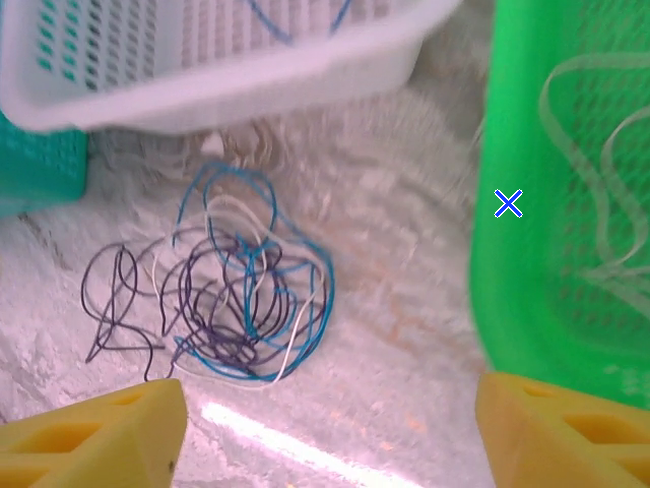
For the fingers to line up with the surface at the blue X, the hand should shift 6 cm right.
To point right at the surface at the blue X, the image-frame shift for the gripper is up.
